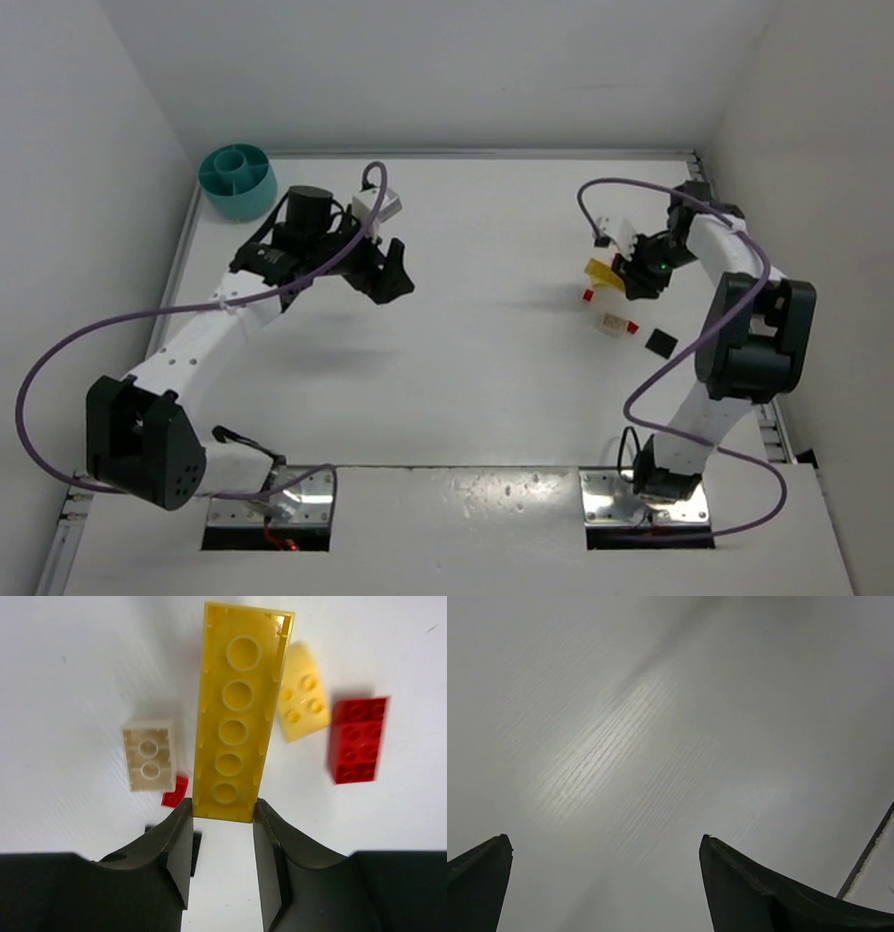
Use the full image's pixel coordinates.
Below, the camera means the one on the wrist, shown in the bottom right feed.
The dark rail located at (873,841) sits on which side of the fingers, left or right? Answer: right
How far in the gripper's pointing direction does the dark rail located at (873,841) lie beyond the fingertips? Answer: about 5.6 inches
